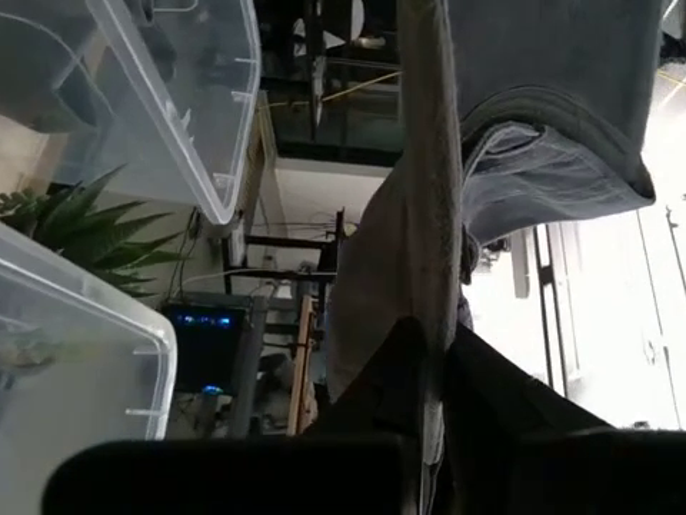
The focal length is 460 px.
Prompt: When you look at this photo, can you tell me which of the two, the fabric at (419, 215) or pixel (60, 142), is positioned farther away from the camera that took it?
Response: It's pixel (60, 142).

